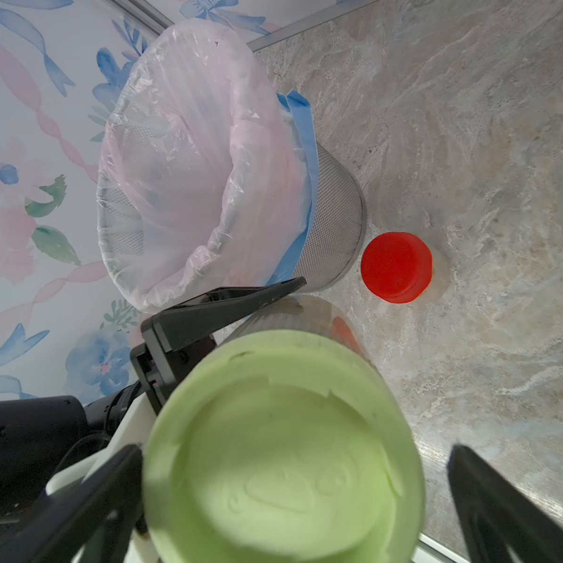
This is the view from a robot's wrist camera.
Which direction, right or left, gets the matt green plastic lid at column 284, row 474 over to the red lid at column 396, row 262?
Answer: Right.
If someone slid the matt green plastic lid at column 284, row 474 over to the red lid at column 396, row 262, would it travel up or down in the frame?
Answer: Up.
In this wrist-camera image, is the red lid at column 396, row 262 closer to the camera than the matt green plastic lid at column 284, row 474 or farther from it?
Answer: Farther.
